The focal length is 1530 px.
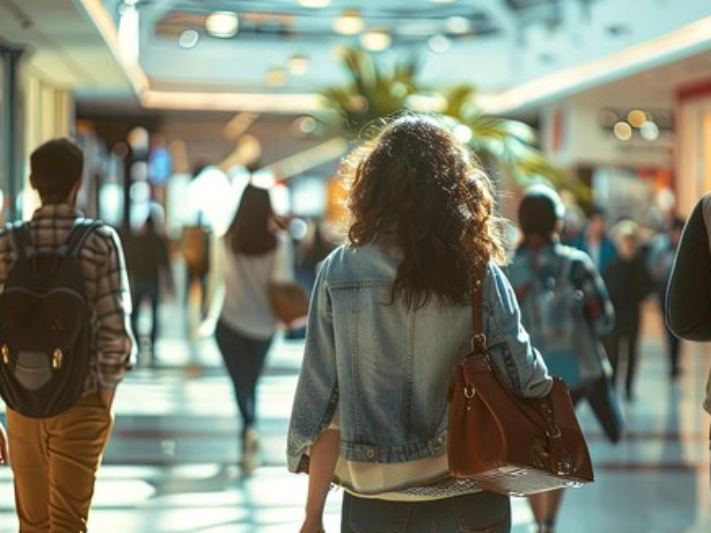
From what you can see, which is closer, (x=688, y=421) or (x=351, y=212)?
(x=351, y=212)

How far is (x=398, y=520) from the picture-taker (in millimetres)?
3354

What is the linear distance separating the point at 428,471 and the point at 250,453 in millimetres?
6604

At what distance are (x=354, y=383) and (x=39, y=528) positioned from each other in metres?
1.84

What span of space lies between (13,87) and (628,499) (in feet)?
30.8

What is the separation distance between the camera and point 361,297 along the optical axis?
11.0 ft

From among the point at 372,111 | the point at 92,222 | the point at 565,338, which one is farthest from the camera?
the point at 372,111

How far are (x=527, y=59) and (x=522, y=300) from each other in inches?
875

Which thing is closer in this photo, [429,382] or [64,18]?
[429,382]

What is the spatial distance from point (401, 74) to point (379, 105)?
0.56m

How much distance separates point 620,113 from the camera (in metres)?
30.5

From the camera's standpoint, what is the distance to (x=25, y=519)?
4825mm

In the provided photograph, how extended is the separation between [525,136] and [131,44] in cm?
588

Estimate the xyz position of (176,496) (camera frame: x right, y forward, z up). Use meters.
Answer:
(-0.96, 8.30, -1.24)

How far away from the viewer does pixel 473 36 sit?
3200 centimetres

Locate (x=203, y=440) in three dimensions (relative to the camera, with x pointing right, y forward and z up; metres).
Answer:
(-1.06, 10.66, -1.21)

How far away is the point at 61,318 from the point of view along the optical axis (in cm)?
459

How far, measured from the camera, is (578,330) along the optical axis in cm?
677

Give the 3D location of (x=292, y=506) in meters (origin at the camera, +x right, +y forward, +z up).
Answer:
(-0.33, 7.99, -1.25)

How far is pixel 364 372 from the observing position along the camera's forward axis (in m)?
3.38

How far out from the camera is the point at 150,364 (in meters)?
17.1

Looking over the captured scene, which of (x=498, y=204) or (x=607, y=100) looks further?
(x=607, y=100)

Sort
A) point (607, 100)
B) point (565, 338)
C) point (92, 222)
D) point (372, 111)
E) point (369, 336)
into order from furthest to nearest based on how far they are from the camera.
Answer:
point (607, 100) > point (372, 111) > point (565, 338) > point (92, 222) > point (369, 336)
